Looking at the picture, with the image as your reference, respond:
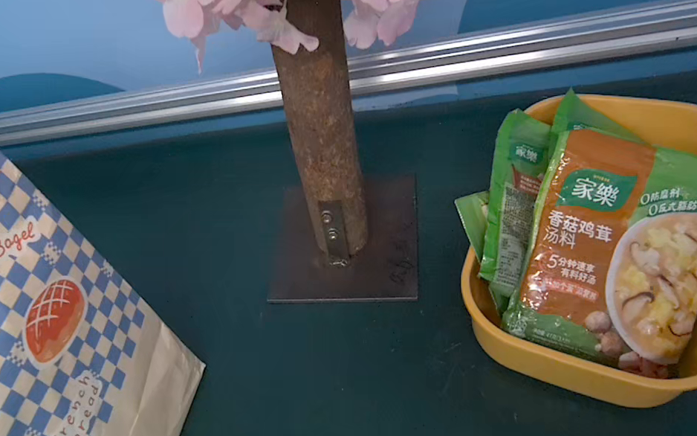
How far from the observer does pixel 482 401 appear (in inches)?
15.89

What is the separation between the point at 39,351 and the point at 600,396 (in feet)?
1.26

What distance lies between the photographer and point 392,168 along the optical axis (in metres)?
0.58

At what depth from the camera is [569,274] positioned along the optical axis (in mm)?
380

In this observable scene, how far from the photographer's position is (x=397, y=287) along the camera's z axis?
0.48m

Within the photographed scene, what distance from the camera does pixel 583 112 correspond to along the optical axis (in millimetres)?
477

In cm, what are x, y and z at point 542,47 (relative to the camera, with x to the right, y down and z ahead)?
(18.6, -15.5, 56.2)

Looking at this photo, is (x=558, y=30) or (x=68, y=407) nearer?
(x=68, y=407)

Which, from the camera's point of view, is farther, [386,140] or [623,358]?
[386,140]

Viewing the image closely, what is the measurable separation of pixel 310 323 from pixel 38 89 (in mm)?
491

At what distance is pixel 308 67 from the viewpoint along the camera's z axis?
1.142 ft

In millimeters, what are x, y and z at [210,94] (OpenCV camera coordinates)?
(-170, -138, 602)

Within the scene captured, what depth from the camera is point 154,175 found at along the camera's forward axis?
63.7 cm

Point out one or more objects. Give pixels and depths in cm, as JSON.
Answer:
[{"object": "condiment packets", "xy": [618, 247], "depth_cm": 38.4}, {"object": "metal base plate", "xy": [345, 254], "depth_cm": 49.2}]

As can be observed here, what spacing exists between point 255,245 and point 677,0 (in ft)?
1.47

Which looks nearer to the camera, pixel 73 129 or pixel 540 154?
pixel 540 154

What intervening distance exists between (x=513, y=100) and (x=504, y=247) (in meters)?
0.26

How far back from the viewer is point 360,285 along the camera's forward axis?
48.4 centimetres
